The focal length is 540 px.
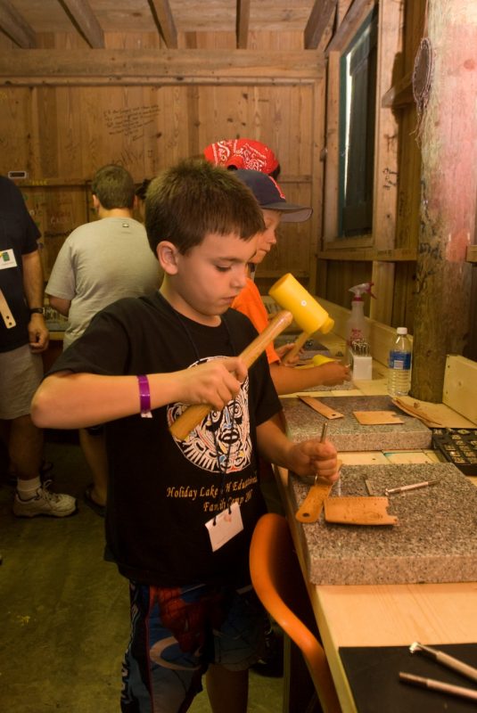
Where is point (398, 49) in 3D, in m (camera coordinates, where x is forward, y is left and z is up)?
(2.71, -0.81, 1.55)

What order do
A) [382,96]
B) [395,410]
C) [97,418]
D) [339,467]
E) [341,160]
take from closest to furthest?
[97,418], [339,467], [395,410], [382,96], [341,160]

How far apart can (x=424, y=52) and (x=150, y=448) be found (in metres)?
1.58

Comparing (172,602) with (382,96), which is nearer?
(172,602)

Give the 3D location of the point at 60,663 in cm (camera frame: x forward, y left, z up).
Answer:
(205, 68, -117)

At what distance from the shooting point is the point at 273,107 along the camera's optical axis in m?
4.98

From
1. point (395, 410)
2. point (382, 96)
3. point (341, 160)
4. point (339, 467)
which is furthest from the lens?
point (341, 160)

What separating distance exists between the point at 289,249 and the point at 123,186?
2.54 m

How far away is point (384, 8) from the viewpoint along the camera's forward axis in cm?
272

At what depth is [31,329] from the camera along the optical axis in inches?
112

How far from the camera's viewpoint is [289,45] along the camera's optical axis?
16.4 ft

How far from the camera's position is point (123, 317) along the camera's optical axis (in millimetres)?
1188

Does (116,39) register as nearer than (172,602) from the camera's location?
No

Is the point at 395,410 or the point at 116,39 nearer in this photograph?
the point at 395,410

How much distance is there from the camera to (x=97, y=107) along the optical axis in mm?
4980

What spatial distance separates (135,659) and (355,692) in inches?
31.2

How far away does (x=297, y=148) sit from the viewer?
5066mm

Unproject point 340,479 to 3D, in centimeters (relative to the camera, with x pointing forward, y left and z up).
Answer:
(116, -22, -27)

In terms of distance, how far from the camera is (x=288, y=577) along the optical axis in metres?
1.18

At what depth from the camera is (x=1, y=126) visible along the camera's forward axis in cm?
502

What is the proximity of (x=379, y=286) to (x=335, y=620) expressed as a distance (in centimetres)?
232

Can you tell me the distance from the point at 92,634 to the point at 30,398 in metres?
1.19

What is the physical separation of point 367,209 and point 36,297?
220 cm
